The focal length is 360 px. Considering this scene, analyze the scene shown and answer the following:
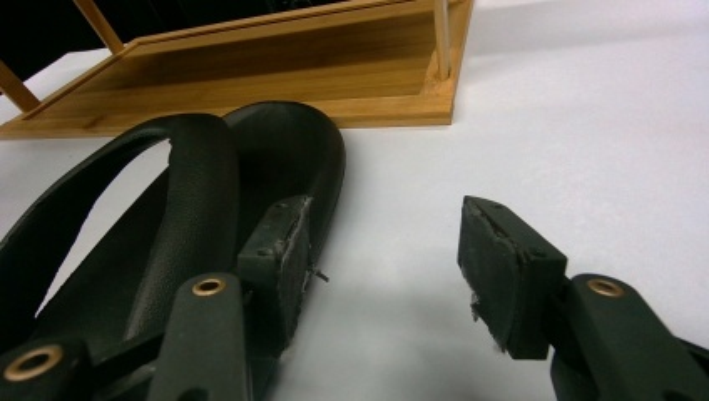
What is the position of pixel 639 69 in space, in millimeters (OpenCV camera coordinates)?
(162, -74, 204)

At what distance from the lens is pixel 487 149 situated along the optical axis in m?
0.188

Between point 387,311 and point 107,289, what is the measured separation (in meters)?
0.120

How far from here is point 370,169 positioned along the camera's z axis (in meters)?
0.199

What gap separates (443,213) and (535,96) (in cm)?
10.4

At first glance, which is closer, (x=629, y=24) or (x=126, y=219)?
(x=126, y=219)

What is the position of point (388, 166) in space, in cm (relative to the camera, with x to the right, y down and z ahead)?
(1.9, -1.8, 19.8)

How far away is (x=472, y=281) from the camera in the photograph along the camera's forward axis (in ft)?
0.306

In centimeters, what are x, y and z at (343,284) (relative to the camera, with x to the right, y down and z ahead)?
(-0.4, 3.5, 15.1)

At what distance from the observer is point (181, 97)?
32.7 cm

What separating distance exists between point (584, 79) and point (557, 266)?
19.0cm

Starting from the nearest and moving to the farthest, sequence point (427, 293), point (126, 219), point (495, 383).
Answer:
point (495, 383) → point (427, 293) → point (126, 219)

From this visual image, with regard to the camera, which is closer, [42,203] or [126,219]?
[42,203]

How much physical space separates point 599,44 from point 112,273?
12.04 inches

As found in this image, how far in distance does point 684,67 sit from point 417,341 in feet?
0.688

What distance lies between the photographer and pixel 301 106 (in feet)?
0.722

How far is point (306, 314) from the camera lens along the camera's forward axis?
0.476ft

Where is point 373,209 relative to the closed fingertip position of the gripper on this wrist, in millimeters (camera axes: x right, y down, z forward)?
(1, -2, 65)

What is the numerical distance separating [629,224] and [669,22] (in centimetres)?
18.0

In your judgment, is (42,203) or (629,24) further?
(629,24)

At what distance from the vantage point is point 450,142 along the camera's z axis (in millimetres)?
199

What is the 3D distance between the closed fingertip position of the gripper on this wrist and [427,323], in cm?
4.6

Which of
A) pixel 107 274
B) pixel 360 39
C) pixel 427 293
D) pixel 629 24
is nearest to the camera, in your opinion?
pixel 427 293

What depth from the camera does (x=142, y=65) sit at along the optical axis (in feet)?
1.403

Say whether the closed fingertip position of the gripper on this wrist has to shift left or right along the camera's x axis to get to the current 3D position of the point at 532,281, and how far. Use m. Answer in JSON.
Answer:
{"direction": "right", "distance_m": 0.026}

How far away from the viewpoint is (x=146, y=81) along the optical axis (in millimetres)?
386

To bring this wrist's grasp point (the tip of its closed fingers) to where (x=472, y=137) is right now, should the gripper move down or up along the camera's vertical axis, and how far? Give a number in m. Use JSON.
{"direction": "up", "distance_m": 0.041}
